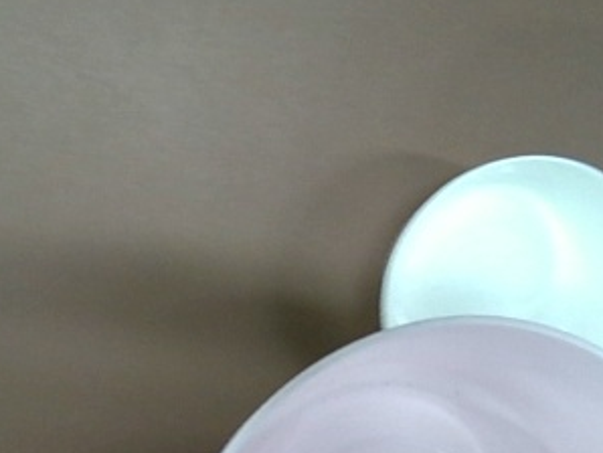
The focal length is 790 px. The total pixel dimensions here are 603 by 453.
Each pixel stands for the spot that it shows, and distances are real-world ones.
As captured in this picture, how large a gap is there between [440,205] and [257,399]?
0.12 metres

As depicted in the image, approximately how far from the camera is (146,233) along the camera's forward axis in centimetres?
34.7

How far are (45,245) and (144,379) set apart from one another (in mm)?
75

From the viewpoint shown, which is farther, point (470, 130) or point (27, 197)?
point (470, 130)

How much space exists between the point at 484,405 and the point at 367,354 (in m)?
0.04

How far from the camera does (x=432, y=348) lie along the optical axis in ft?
0.53

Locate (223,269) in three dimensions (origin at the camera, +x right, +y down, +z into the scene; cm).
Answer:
(-3.6, 2.0, 35.3)

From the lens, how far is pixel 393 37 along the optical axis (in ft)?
1.17

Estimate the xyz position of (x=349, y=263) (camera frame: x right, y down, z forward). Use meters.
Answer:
(0.021, 0.018, 0.361)

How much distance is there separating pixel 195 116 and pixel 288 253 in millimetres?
73

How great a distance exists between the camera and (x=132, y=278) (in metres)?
0.35

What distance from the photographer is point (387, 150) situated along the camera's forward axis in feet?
1.18

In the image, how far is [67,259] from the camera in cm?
34.2

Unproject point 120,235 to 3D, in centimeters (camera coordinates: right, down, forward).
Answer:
(-8.1, 0.4, 34.5)

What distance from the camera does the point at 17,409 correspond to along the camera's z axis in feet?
1.13

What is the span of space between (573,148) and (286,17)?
0.467 feet

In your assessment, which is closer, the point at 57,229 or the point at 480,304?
the point at 57,229

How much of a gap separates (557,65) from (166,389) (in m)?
0.23

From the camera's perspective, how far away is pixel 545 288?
14.50 inches

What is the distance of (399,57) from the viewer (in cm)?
35.7
